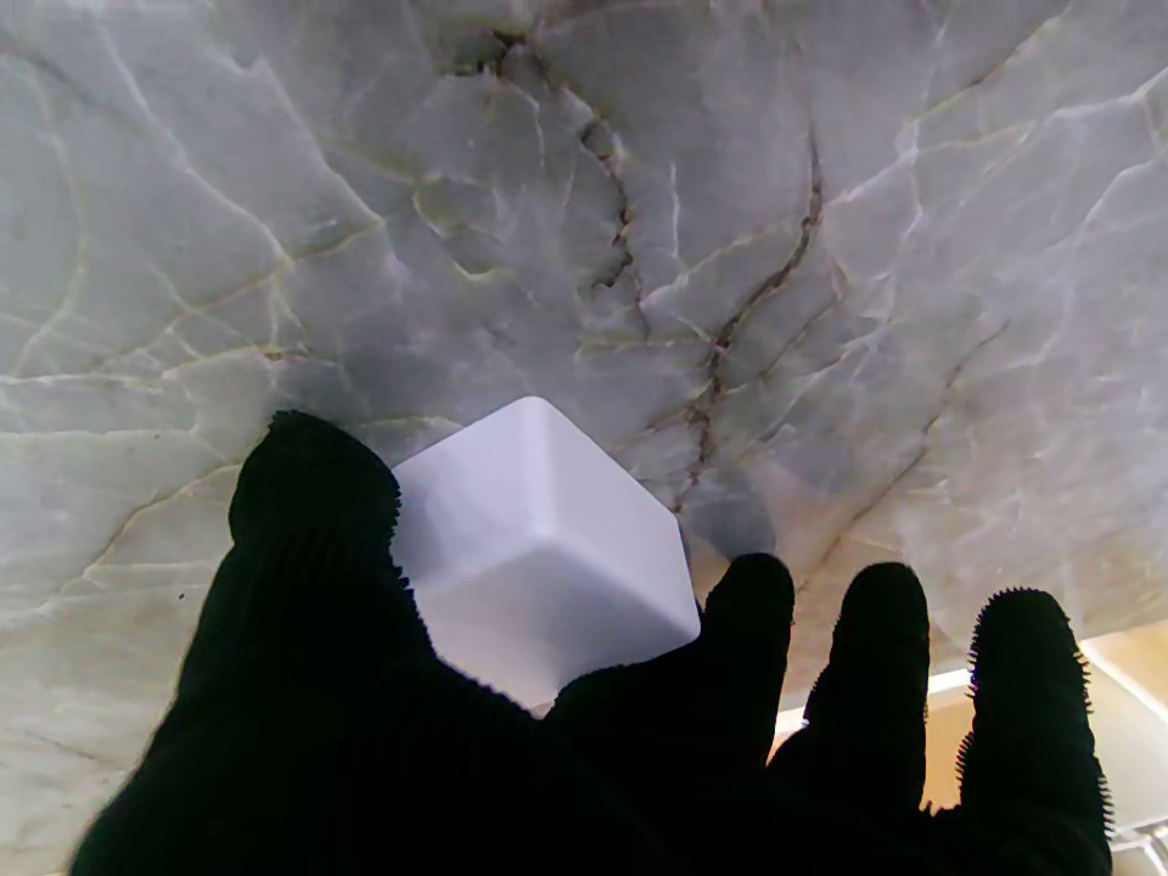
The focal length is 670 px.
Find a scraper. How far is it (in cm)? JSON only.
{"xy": [535, 549], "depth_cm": 10.5}
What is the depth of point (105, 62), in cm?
7.0
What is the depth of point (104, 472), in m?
0.114
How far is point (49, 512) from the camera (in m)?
0.118
